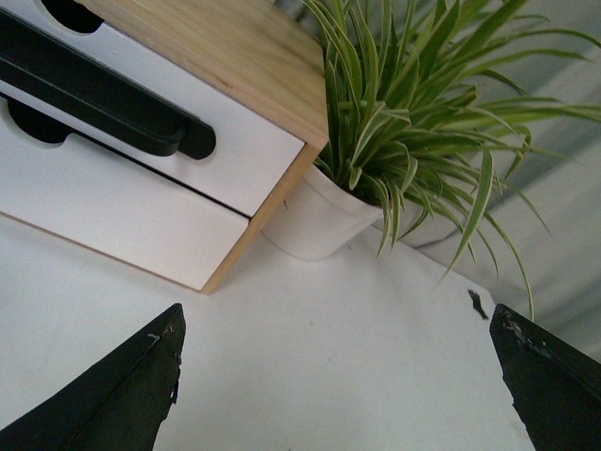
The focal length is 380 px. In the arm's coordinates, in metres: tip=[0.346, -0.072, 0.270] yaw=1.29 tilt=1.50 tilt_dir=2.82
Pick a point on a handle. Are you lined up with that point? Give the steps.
Handle: at (93, 93)
Going straight down, the gripper lands: below the picture
Gap right in the picture: about -0.121 m
Gap up in the picture: about 0.152 m
Picture right, in the arm's axes = (cos(yaw), sin(yaw)) = (cos(1.29), sin(1.29)) = (0.277, 0.961)
Picture up, in the arm's axes = (-sin(yaw), cos(yaw)) = (-0.961, 0.277)
Move = gap right * picture right + gap up * picture up = -0.121 * (0.277, 0.961) + 0.152 * (-0.961, 0.277) = (-0.180, -0.074) m
Goal = tip + move = (0.346, -0.072) + (-0.180, -0.074) = (0.166, -0.146) m
Length of the move = sqrt((-0.180)^2 + (-0.074)^2) = 0.195 m
Lined up (within 0.02 m)? 0.195 >= 0.02, so no
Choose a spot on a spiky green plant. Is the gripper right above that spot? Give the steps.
Spiky green plant: at (422, 93)
Going straight down, the gripper lands: below the picture
Gap right in the picture: about 0.107 m
Gap up in the picture: about 0.318 m
Picture right, in the arm's axes = (cos(yaw), sin(yaw)) = (cos(1.29), sin(1.29)) = (0.277, 0.961)
Picture up, in the arm's axes = (-sin(yaw), cos(yaw)) = (-0.961, 0.277)
Move = gap right * picture right + gap up * picture up = 0.107 * (0.277, 0.961) + 0.318 * (-0.961, 0.277) = (-0.276, 0.191) m
Goal = tip + move = (0.346, -0.072) + (-0.276, 0.191) = (0.070, 0.119) m
Length of the move = sqrt((-0.276)^2 + 0.191^2) = 0.336 m
Lined up (within 0.02 m)? 0.336 >= 0.02, so no
